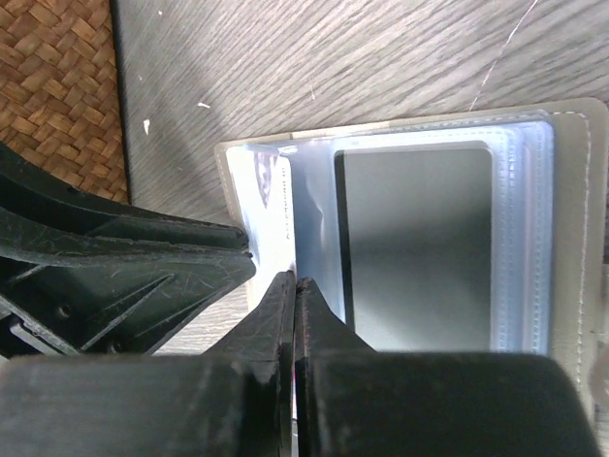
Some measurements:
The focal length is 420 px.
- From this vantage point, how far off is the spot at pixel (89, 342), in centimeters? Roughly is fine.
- ~17 cm
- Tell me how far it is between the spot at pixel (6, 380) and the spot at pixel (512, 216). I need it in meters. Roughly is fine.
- ~0.12 m
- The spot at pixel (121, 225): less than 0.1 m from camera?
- no
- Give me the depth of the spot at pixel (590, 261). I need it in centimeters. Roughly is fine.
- ~11 cm
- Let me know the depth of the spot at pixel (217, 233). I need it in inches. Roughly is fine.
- ~8 in
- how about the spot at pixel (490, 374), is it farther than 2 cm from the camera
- yes
